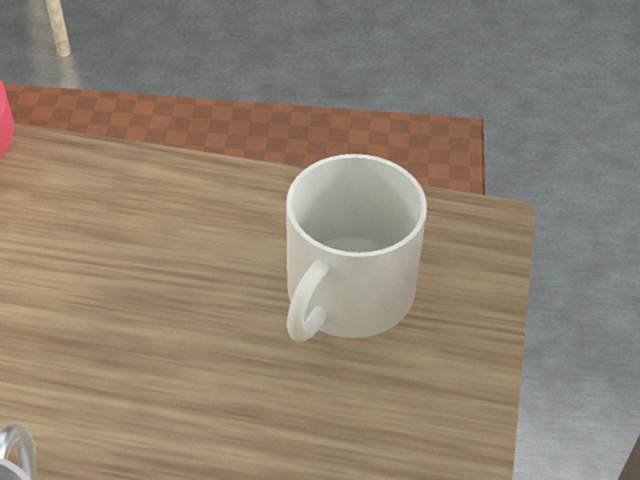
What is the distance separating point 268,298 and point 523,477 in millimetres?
1026

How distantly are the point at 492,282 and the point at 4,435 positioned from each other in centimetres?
33.3

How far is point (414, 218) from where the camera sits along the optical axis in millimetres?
646

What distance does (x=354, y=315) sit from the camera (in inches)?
24.98

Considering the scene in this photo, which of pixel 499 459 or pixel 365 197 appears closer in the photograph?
pixel 499 459

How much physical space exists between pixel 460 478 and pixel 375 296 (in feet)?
0.390

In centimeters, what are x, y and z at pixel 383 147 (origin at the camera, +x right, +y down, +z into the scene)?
(4.8, -7.0, 77.2)

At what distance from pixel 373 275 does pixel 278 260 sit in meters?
0.106

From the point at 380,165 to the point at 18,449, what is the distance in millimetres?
276

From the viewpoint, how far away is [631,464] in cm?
116.2

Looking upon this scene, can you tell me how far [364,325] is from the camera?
2.111 feet

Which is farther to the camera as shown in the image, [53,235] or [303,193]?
[53,235]

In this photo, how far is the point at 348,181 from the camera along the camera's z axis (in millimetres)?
662

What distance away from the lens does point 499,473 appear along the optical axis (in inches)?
23.26

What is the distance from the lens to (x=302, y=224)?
2.188ft

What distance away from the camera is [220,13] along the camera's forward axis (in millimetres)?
2346

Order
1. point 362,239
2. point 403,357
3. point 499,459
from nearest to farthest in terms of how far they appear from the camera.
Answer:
point 499,459
point 403,357
point 362,239

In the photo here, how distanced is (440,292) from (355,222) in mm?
74

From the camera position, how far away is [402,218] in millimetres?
664

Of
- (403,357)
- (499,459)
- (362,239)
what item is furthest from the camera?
(362,239)

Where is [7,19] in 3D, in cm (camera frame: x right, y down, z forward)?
(-71.2, -50.2, 231.8)

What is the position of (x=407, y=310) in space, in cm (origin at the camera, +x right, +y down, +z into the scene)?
(5.7, 4.6, 66.4)
